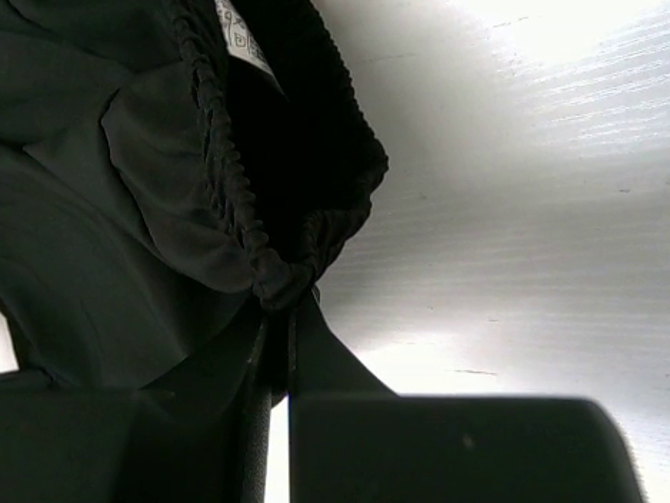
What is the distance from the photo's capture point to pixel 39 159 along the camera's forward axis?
0.293 metres

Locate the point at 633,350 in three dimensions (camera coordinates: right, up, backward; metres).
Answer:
(0.102, -0.034, -0.197)

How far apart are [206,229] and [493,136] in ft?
0.377

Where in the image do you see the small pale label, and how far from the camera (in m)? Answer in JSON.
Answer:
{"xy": [235, 26], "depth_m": 0.183}

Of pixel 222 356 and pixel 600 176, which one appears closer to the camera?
pixel 222 356

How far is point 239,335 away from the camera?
4.04 inches

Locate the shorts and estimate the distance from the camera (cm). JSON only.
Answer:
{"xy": [66, 162], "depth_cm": 27.5}

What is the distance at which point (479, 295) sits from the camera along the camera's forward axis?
0.217 metres

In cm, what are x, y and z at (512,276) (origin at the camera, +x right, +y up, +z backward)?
(6.4, -0.9, -20.6)

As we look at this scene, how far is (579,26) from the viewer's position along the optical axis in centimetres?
15.4

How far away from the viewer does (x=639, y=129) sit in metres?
0.161

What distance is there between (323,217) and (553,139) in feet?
0.253

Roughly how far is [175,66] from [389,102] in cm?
9.2

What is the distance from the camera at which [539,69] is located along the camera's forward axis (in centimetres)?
16.5

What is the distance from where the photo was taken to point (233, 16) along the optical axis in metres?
0.183

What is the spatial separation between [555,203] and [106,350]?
307 millimetres

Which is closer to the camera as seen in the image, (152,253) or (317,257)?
(317,257)

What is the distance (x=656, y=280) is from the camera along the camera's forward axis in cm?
18.0

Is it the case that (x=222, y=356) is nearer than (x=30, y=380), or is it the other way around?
(x=222, y=356)
